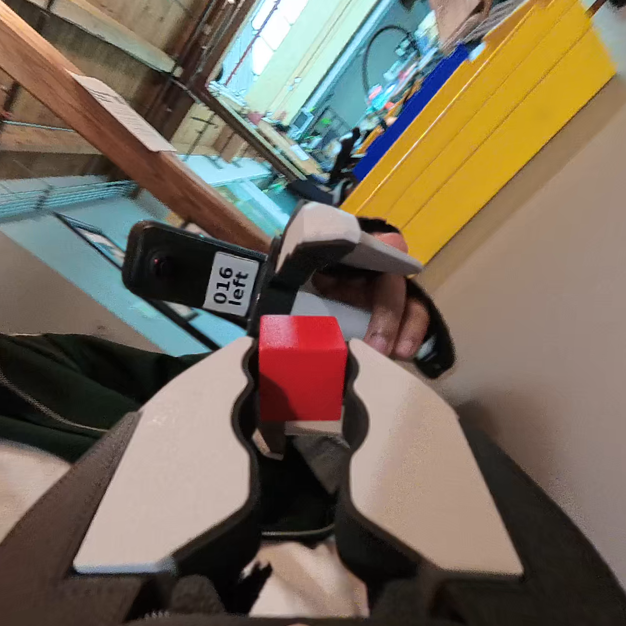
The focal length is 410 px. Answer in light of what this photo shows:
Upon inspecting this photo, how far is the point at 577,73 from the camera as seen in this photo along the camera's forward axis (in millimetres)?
433

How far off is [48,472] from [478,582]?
0.315 meters

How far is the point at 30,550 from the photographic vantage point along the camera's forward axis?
5.9cm

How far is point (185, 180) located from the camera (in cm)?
189.1

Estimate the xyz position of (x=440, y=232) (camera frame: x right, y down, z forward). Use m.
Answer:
(0.141, -0.083, 0.481)

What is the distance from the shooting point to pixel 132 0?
449.9cm

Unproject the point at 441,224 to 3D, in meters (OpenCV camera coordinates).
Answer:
(0.141, -0.091, 0.478)

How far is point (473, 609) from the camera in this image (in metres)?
0.054

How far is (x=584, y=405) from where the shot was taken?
189 millimetres

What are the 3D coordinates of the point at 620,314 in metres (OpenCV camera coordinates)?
(0.154, 0.003, 0.213)

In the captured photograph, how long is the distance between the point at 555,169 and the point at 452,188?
0.315 ft

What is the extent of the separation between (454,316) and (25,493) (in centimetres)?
34.5

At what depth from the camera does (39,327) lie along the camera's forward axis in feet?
12.400

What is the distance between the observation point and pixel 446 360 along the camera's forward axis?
0.245m

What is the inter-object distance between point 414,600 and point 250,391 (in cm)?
5.8

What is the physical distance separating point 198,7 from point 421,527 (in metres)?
6.680

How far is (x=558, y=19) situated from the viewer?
41.6 cm
